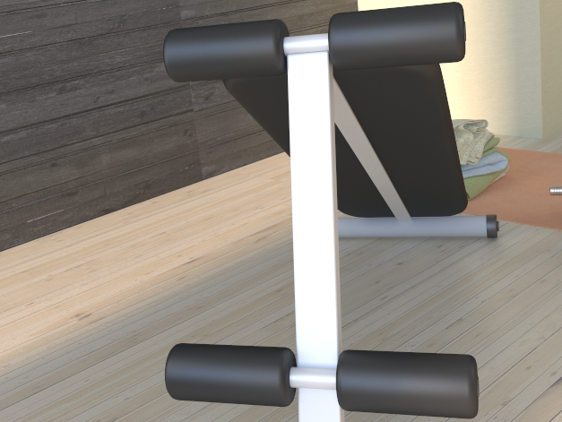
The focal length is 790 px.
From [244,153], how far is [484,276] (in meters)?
1.47

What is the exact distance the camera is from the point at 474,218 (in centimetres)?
226

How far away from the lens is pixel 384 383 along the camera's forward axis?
42.5 inches

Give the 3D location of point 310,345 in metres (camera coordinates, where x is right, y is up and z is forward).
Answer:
(0.04, -0.19, 1.16)

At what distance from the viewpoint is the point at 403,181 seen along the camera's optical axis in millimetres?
1862

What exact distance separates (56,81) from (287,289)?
1144mm

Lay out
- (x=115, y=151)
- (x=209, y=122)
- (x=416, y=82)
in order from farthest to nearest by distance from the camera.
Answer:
1. (x=209, y=122)
2. (x=115, y=151)
3. (x=416, y=82)

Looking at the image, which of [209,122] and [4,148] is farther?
[209,122]

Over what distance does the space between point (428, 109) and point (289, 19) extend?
2.11m

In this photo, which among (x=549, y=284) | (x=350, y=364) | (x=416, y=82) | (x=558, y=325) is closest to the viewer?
(x=350, y=364)

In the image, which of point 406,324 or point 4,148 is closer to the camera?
point 406,324

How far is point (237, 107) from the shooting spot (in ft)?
10.6

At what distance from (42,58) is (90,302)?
3.02 feet

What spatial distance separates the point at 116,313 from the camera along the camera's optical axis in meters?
2.04

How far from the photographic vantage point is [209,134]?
124 inches

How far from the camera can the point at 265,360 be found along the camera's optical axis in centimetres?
113

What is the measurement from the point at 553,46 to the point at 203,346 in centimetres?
248

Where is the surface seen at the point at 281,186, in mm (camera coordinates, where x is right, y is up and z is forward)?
(-1, 91, 2964)

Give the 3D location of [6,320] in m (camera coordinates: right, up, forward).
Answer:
(-0.72, -0.29, 2.06)

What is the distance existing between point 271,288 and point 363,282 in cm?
24

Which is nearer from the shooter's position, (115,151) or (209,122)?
(115,151)

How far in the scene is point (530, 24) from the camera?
3113mm

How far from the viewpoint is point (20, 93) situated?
8.32ft
